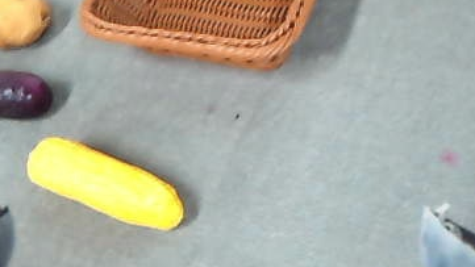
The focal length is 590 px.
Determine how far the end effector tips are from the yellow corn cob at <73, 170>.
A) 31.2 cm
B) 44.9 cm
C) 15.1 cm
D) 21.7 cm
A
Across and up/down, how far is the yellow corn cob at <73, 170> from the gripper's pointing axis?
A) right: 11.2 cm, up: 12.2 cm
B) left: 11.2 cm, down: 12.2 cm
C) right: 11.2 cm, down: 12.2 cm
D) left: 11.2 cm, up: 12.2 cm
B
